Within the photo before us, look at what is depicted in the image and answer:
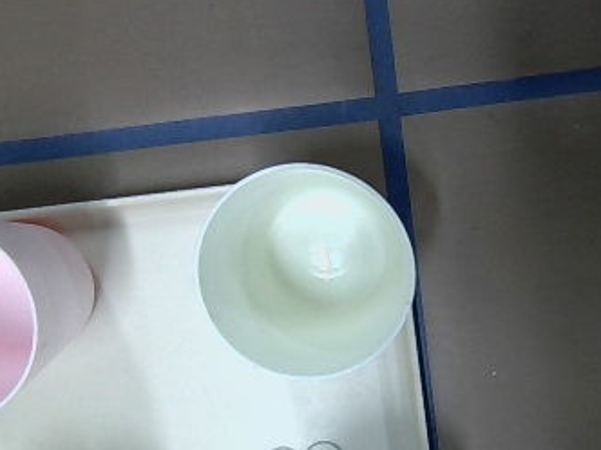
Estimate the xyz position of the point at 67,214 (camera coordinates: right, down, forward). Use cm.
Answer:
(-10.1, -0.4, 38.6)

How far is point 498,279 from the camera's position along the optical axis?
36.9 centimetres

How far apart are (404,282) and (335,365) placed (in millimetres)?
49

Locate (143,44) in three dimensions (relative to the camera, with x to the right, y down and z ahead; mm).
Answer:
(-66, -77, 380)

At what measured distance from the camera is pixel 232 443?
389 millimetres

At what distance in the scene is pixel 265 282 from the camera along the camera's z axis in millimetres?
371

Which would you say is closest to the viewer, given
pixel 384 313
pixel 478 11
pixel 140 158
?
pixel 384 313

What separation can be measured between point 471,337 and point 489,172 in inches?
2.94

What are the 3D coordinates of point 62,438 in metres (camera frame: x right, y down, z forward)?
(-0.109, 0.099, 0.397)

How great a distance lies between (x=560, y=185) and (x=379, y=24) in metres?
0.105

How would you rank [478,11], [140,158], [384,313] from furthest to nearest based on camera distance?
[140,158], [478,11], [384,313]

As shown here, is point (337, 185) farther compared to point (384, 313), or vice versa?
point (337, 185)

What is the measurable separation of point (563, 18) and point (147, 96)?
0.182 metres

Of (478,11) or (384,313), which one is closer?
(384,313)

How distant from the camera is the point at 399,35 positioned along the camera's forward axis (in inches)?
14.41

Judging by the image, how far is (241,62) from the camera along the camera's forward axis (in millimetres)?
375

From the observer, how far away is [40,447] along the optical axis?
399 mm

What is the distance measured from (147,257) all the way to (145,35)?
0.314 feet

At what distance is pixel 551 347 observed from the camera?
368mm

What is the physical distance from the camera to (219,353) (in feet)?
1.267

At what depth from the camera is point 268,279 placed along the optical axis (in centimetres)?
37.7

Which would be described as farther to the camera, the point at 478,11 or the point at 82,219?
the point at 82,219

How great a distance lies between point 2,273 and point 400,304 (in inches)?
7.02
